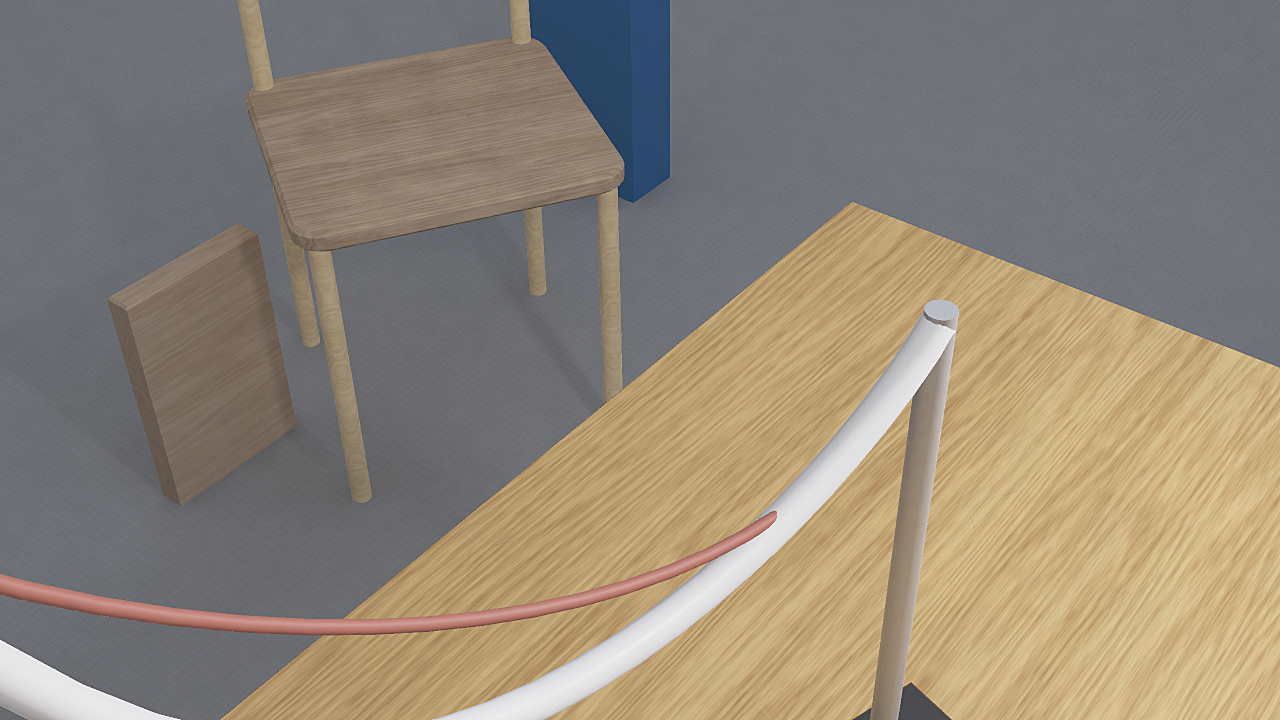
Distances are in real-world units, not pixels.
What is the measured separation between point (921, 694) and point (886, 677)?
10.6 cm

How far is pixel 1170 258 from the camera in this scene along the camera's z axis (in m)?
2.61

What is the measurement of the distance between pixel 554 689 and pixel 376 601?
33.9cm

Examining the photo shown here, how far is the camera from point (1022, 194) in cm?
276.5

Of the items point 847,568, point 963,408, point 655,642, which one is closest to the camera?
point 655,642

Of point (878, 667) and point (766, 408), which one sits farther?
point (766, 408)

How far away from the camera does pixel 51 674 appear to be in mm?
396

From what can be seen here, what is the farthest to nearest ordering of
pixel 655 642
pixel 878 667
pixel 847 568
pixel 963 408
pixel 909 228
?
pixel 909 228 → pixel 963 408 → pixel 847 568 → pixel 878 667 → pixel 655 642

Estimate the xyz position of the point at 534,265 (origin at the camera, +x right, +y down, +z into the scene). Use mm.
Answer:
(-172, -154, 2505)

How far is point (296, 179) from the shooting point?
6.472 feet

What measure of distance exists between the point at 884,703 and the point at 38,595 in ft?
1.37

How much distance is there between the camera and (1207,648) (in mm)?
818

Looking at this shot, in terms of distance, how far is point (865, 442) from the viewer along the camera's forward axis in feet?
1.85

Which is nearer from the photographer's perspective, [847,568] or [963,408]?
[847,568]

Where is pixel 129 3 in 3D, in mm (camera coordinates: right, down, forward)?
(-1136, -793, 3410)

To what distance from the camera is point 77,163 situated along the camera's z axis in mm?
2885

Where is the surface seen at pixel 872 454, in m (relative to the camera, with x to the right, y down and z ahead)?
(0.142, 0.058, 0.939)

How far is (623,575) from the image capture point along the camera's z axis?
2.833 feet

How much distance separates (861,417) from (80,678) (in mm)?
1618

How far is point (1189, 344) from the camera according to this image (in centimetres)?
101.9

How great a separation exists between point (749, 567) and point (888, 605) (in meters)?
0.12

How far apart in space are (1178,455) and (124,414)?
5.825 feet
